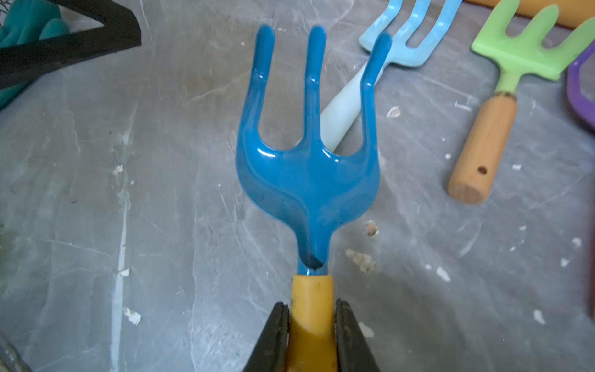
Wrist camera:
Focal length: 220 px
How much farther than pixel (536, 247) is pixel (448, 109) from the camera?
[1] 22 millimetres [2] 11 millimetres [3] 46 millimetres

[3]

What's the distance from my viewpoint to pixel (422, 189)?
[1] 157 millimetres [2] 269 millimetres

[1]

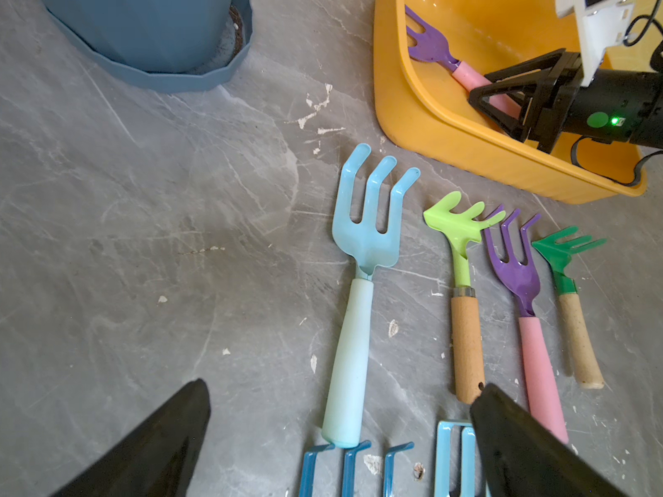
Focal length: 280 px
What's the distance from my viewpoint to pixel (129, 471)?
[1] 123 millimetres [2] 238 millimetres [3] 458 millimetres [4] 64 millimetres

[4]

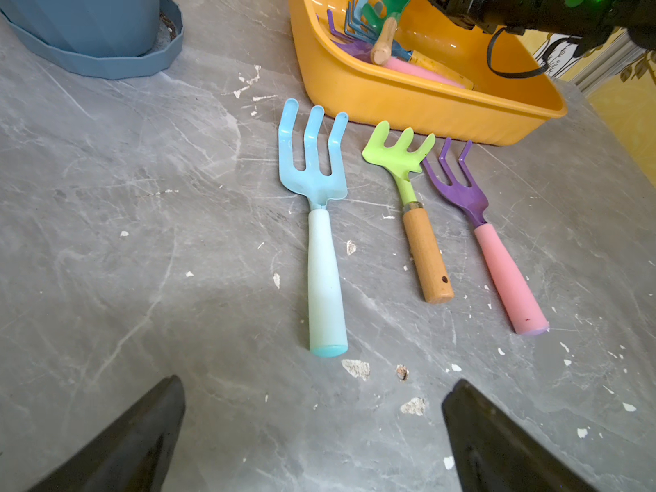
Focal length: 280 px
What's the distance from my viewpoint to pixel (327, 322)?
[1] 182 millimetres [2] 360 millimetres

[1]

